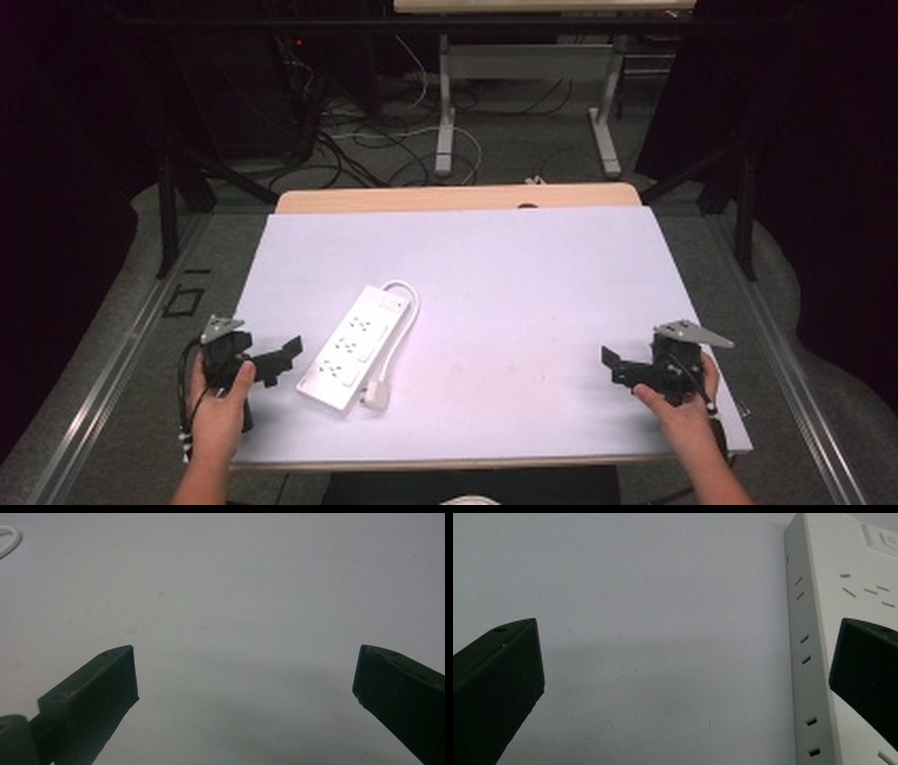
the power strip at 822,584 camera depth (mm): 164
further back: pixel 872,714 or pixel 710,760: pixel 710,760
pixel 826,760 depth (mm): 115
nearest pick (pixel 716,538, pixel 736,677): pixel 736,677
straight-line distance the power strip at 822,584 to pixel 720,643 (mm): 65
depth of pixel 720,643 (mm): 157
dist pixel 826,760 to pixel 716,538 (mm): 148
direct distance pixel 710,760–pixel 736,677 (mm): 42
